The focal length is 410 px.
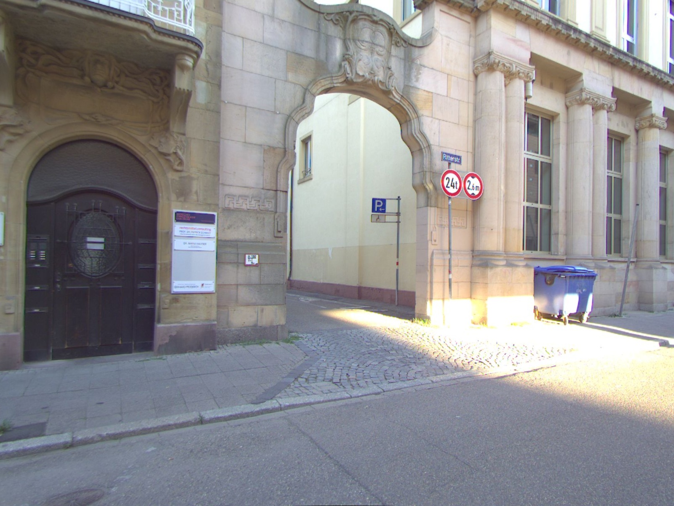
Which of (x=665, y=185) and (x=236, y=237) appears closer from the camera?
(x=236, y=237)

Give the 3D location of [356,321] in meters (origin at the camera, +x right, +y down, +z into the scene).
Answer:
(0.42, 1.41, 8.80)

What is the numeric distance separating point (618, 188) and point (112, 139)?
1447cm

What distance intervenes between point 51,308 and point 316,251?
1142 cm

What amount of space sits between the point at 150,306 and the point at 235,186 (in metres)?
2.30

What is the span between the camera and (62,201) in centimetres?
583

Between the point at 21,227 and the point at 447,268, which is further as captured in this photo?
the point at 447,268

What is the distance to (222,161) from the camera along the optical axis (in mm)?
6991

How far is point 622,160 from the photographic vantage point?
13.3 m

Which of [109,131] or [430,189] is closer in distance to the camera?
[109,131]

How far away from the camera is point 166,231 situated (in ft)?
20.3

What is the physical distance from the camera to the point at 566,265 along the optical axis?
973cm

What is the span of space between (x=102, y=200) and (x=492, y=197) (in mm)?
7732

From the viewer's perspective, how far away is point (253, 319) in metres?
7.08

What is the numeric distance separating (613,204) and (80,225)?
14888 mm

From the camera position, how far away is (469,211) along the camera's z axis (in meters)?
9.69

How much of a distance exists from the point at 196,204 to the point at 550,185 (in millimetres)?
9762

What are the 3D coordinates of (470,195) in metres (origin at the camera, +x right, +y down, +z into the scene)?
(3.02, -1.25, 9.33)

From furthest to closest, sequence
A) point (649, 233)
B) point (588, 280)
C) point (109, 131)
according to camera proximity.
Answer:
point (649, 233), point (588, 280), point (109, 131)

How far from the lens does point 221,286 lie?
688cm

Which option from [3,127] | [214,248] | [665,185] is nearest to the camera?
[3,127]

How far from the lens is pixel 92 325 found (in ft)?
19.6

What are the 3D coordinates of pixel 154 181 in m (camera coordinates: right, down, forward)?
(-2.66, -1.00, 6.15)
